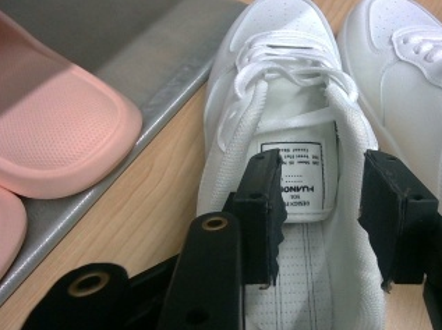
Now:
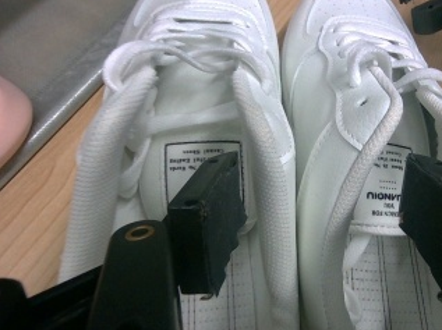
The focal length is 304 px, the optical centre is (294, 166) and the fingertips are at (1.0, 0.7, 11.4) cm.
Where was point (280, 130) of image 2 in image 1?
[369, 129]
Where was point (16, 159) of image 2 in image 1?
[127, 157]
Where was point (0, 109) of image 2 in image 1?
[125, 116]
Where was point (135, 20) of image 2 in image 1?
[231, 46]
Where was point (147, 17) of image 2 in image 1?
[242, 44]
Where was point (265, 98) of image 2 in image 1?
[352, 105]
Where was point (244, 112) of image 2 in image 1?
[344, 114]
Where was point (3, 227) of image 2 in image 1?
[116, 211]
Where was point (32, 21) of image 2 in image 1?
[136, 49]
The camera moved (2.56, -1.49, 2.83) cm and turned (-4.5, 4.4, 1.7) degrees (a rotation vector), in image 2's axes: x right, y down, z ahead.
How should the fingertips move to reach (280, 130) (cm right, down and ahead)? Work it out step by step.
Same point in image 1: (369, 129)
Lens distortion: small
Corrected for the turn = (369, 129) rotated by (4.5, -4.4, -1.7) degrees = (344, 103)
Disparity in x = 344 - 280 = 64 px
Pixels from centre = 344 - 294 = 50 px
Depth = (focal length * move right - pixels from centre * move ahead) / disparity = (304 * 2.56 - 50 * 2.83) / 64 = (778.24 - 141.5) / 64 = 636.74 / 64 = 9.9 cm
Right of the camera = (x - centre x) * depth / focal length = (280 - 294) * 9.9 / 304 = -0.5 cm
Down from the camera = (y - centre y) * depth / focal length = (130 - 166) * 9.9 / 304 = -1.2 cm
From the fingertips = (right, down, depth) - fingertips = (-0.5, -1.2, 9.9) - (1.0, 0.7, 11.4) = (-1.5, -1.9, -1.5) cm
Between the fingers? no
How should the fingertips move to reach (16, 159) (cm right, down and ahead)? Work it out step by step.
Same point in image 1: (127, 157)
Lens distortion: small
Corrected for the turn = (127, 157) rotated by (4.5, -4.4, -1.7) degrees = (94, 138)
Disparity in x = 94 - 16 = 78 px
Pixels from centre = 94 - 294 = -200 px
Depth = (focal length * move right - pixels from centre * move ahead) / disparity = (304 * 2.56 - (-200) * 2.83) / 78 = (778.24 - (-566)) / 78 = 1344.24 / 78 = 17.2 cm
Right of the camera ~ -15.9 cm
Down from the camera ~ -0.4 cm
From the fingertips = (right, down, depth) - fingertips = (-15.9, -0.4, 17.2) - (1.0, 0.7, 11.4) = (-16.9, -1.1, 5.8) cm
Between the fingers? no
